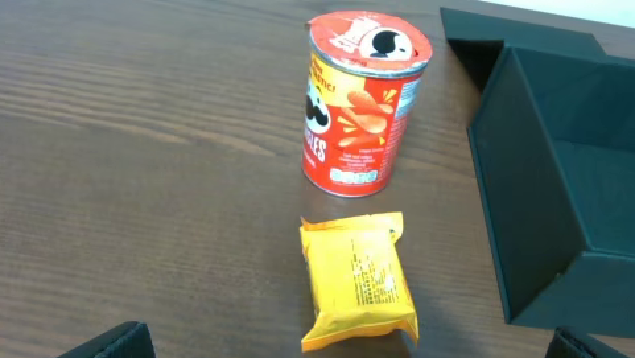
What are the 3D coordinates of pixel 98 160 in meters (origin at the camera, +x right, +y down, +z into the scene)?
(-0.148, -0.012, 0.301)

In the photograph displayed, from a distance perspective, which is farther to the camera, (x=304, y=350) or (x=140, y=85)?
(x=140, y=85)

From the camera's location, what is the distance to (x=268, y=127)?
342 millimetres

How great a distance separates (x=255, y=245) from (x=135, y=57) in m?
0.229

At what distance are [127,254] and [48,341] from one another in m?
0.057

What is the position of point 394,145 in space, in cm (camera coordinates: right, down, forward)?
(5.0, -2.1, 27.6)

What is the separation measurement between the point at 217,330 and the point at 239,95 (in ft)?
0.674

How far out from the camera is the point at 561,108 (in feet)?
1.106

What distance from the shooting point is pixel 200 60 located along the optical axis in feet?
1.305

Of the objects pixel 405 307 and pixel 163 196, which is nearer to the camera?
pixel 405 307

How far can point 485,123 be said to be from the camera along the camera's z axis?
336mm

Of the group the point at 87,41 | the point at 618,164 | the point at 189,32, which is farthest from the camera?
the point at 189,32

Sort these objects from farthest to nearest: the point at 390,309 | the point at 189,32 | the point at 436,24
1. the point at 436,24
2. the point at 189,32
3. the point at 390,309

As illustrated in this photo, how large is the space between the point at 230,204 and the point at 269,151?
0.058 m

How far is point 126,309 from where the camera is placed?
0.229 meters

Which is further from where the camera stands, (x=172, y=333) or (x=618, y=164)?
(x=618, y=164)

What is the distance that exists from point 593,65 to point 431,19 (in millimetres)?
236

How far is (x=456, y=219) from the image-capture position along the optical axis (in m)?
0.293

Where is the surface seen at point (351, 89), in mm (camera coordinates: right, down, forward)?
(19, -49, 239)

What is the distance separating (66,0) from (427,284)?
0.440 meters

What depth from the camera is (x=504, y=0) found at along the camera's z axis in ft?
1.858

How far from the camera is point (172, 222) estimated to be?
10.65 inches

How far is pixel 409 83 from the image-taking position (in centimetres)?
24.1
